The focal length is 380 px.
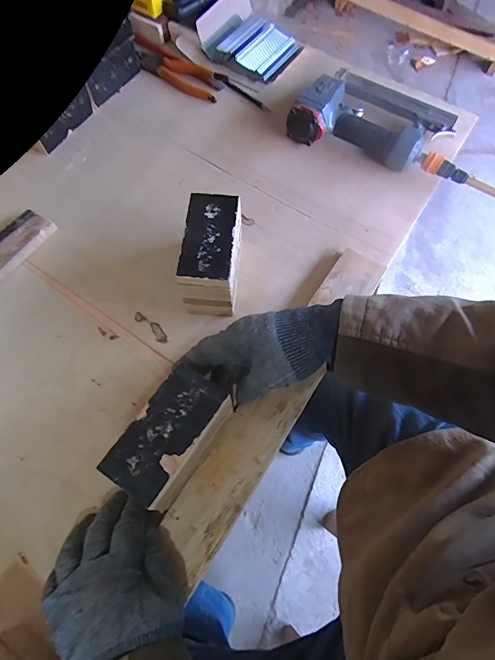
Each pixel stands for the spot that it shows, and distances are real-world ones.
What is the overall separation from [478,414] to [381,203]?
1.160 feet

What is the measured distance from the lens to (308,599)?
2.836ft

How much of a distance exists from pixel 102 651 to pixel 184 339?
30.1 cm

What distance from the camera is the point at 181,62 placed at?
0.654 metres

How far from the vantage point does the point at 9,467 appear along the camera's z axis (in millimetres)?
409

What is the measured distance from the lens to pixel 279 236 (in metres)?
0.538

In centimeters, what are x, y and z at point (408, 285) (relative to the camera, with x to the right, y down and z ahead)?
(50.2, -13.9, 118.4)

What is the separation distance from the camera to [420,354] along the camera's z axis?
31.4 cm

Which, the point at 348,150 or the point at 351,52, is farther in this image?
the point at 351,52

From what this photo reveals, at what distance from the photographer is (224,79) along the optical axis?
643mm

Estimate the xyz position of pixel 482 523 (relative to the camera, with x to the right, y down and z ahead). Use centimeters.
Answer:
(22.3, 18.3, 35.7)

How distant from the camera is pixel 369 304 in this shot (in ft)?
1.120

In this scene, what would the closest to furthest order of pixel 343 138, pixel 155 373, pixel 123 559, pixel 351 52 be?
1. pixel 123 559
2. pixel 155 373
3. pixel 343 138
4. pixel 351 52

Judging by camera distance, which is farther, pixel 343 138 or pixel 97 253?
pixel 343 138

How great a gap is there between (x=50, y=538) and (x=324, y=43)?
6.020 feet

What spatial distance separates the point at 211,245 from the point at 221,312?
88 millimetres

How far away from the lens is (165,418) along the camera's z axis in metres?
0.341

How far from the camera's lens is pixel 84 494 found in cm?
39.2

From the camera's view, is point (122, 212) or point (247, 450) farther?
point (122, 212)

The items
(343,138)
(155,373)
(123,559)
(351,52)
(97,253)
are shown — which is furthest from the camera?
(351,52)

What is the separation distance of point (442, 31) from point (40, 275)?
167.5 cm

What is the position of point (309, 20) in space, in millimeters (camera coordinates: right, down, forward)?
(251, -1255, 1556)

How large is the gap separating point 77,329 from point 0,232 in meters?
0.189
